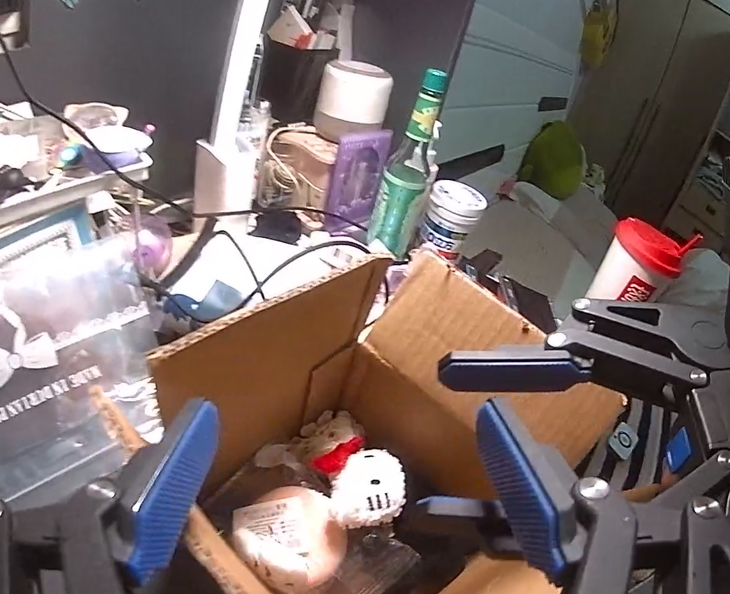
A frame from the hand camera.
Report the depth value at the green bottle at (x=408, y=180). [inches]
Its depth is about 17.2 in.

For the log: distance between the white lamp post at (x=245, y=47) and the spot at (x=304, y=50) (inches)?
The distance is about 7.5 in.

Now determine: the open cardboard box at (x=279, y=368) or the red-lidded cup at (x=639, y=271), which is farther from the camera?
The red-lidded cup is the more distant one.

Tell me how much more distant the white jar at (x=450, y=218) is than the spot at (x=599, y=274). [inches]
Approximately 3.8 in.

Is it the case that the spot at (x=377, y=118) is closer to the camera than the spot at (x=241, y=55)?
no

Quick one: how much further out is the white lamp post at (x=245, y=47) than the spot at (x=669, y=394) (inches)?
Close to 7.2 in.

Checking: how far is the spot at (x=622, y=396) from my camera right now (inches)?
Estimated at 8.0 in.

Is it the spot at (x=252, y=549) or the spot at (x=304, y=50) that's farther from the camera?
The spot at (x=304, y=50) sits farther back.

